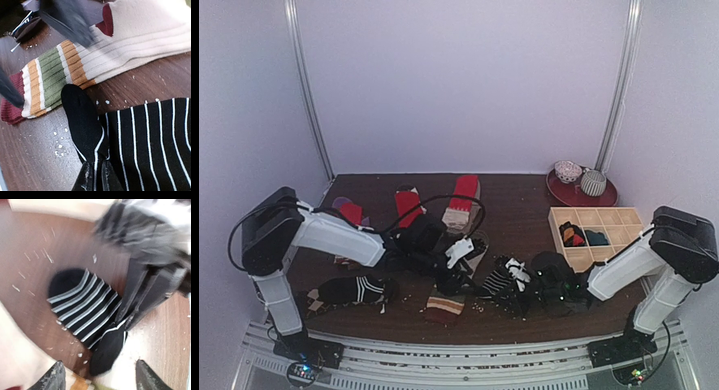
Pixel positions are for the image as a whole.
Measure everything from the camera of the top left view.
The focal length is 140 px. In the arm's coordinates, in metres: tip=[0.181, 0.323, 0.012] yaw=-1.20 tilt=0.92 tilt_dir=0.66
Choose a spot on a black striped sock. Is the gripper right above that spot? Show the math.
Black striped sock: at (157, 139)
Spot straight below the gripper: (97, 167)
Gap right in the picture ~ 0.046 m
Gap up in the picture ~ 0.019 m
Picture right, in the arm's axes = (cos(yaw), sin(yaw)) = (cos(-1.20), sin(-1.20)) = (0.362, -0.932)
Picture up, in the arm's axes = (-sin(yaw), cos(yaw)) = (0.932, 0.362)
Move = gap right * picture right + gap up * picture up = 0.046 * (0.362, -0.932) + 0.019 * (0.932, 0.362) = (0.034, -0.036) m
Target = tip + move = (0.181, 0.323) + (0.034, -0.036) = (0.215, 0.287) m
Distance to move = sqrt(0.034**2 + (-0.036)**2) = 0.050 m
Lined up (within 0.02 m)? 0.050 >= 0.02, so no
